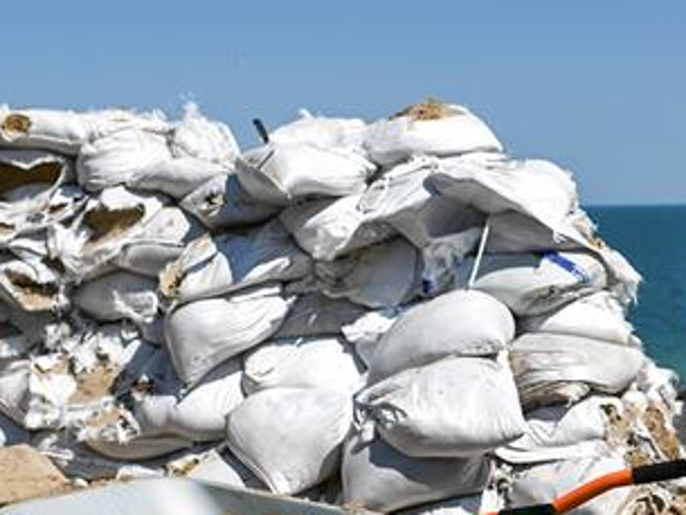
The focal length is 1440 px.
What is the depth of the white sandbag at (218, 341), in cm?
429.3
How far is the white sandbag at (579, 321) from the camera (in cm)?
399.3
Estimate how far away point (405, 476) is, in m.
3.590
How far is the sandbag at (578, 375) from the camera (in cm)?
386.5
